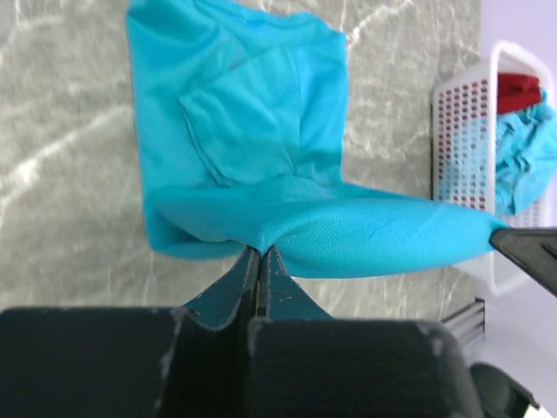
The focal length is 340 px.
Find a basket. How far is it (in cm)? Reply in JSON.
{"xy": [465, 100], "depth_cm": 47.6}
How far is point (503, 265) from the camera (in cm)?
53.4
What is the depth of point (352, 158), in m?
0.427
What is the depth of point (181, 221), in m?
0.236
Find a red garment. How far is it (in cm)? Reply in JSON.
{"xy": [519, 93], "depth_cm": 51.5}
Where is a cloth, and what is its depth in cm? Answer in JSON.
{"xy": [526, 132], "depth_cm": 51.7}
